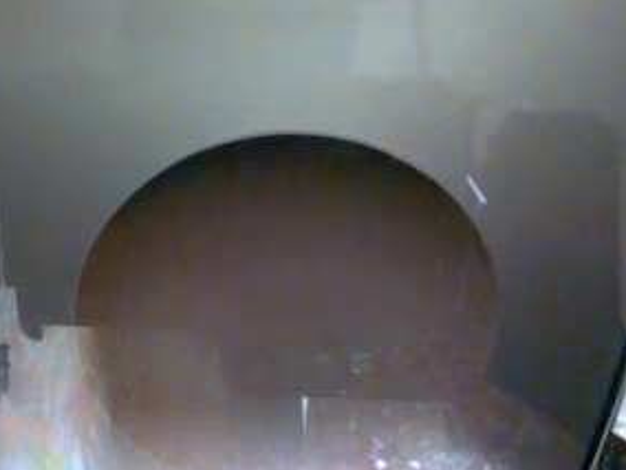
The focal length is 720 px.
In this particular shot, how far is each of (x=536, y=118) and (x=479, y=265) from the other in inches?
0.73

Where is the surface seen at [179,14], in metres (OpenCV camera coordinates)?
(-0.014, -0.023, 0.072)

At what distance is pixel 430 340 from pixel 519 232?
0.017m

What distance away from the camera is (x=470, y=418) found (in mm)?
98

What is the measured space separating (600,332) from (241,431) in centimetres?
4.7

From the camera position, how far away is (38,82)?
7.3cm

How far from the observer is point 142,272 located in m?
0.084

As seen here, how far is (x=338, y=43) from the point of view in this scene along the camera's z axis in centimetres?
7.5

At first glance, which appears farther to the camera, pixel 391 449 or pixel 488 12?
pixel 391 449

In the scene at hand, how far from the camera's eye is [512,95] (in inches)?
3.16

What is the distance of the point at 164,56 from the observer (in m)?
0.073

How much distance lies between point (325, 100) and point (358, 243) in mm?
18

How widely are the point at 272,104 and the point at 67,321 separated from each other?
36mm

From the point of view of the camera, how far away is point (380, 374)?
0.094 m

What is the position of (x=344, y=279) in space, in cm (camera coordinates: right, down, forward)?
(0.3, 0.5, 8.7)

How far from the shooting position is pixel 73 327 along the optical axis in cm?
8.6

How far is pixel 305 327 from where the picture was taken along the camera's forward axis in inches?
3.53

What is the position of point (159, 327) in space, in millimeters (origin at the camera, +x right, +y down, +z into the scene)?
(-19, 11, 87)

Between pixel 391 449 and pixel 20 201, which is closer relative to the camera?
pixel 20 201

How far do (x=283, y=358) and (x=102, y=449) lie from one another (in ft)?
0.091
